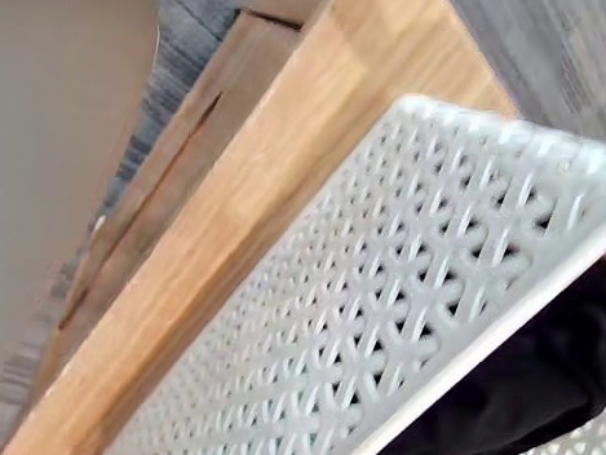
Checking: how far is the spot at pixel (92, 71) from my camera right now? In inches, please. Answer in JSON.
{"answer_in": 3.8}

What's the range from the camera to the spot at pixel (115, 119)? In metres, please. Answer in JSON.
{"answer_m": 0.101}

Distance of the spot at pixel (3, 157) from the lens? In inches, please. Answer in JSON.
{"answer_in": 3.4}

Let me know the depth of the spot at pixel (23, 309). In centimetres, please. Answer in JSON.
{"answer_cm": 9.3}

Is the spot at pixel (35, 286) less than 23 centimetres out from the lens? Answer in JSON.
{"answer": true}

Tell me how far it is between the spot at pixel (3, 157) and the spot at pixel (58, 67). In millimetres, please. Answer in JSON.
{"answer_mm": 22}

